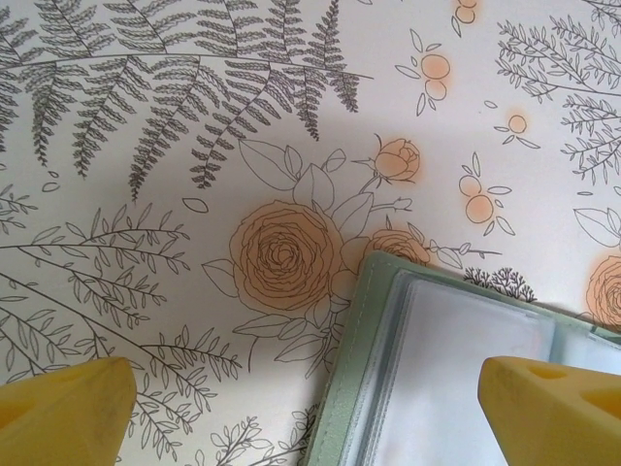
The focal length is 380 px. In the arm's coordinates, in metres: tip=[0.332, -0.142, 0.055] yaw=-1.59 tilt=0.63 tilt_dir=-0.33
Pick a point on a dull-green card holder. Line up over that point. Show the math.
Dull-green card holder: pixel (384, 279)
Spot straight below the gripper: (295, 348)
Offset right in the picture ~ 0.034 m
Offset up in the picture ~ 0.023 m
Picture right, in the arm's axes = (cos(yaw), sin(yaw)) = (cos(-1.59), sin(-1.59)) = (-0.019, -1.000)
Picture up, in the arm's axes = (-sin(yaw), cos(yaw)) = (1.000, -0.019)
Move = offset right * picture right + offset up * picture up = 0.034 * (-0.019, -1.000) + 0.023 * (1.000, -0.019) = (0.022, -0.034) m
Goal = tip + move = (0.332, -0.142) + (0.022, -0.034) = (0.354, -0.176) m
Distance to move = sqrt(0.022**2 + (-0.034)**2) = 0.040 m
Lined up before the move (within 0.02 m)? 0.040 >= 0.02, so no
